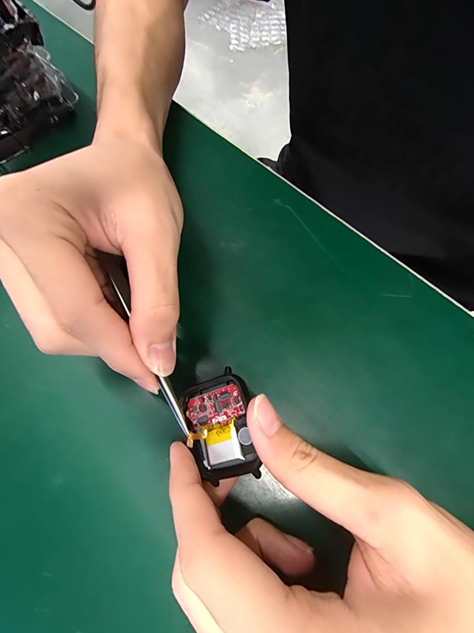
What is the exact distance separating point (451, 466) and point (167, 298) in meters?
0.17

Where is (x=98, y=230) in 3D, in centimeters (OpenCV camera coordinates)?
(-6.2, -3.8, 12.3)

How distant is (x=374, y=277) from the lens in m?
0.18

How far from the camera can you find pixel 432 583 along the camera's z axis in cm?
8.4

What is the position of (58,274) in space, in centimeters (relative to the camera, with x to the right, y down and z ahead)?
(-6.8, -1.6, 10.6)

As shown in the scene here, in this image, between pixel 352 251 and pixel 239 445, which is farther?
pixel 352 251

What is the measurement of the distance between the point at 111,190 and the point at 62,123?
0.587ft

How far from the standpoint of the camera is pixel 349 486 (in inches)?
4.01

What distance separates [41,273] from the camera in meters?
0.10

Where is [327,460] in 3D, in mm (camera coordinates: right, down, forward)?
(36, 57, 110)

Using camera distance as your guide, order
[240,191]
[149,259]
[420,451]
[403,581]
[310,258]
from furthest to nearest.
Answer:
[240,191], [310,258], [420,451], [149,259], [403,581]

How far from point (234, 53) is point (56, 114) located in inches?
63.93

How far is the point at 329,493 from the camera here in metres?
0.10

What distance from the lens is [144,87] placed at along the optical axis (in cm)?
18.3

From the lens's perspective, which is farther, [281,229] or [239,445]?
[281,229]

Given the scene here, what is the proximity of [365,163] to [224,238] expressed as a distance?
0.755 ft

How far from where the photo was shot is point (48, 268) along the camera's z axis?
10.5 cm

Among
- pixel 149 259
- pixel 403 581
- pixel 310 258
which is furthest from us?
pixel 310 258

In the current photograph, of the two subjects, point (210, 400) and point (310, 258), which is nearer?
point (210, 400)

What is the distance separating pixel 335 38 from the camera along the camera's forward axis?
24.7cm

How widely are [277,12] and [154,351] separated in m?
2.15

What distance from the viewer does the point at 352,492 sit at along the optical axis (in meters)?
0.10

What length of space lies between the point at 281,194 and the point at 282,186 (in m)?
0.01
